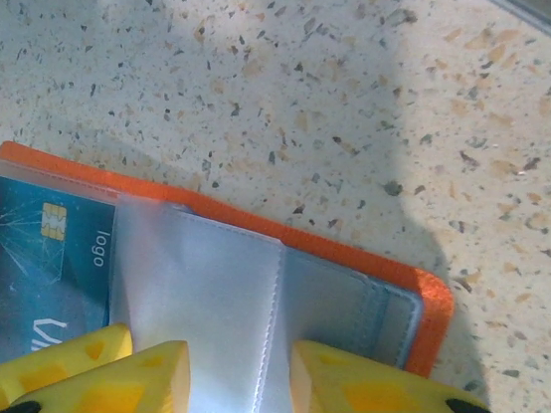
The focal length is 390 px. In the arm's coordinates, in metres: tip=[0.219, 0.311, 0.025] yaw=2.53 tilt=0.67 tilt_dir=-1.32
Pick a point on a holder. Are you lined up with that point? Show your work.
Holder: at (422, 311)
Where the gripper would land if it went straight down: (258, 348)
Error right in the image ≈ 0.038 m
Error up in the image ≈ 0.014 m
Image right, in the arm's axes = (cos(yaw), sin(yaw)) = (cos(2.53), sin(2.53)) = (-0.819, 0.574)
Image up, in the arm's axes = (-sin(yaw), cos(yaw)) = (-0.574, -0.819)
Move = error right × image right + error up × image up = 0.038 × (-0.819, 0.574) + 0.014 × (-0.574, -0.819) = (-0.039, 0.010) m
New position = tip + move = (0.219, 0.311) + (-0.039, 0.010) = (0.180, 0.321) m
Length of the move = √((-0.039)² + 0.010²) = 0.040 m
Lined up (within 0.02 m)? 0.040 ≥ 0.02, so no
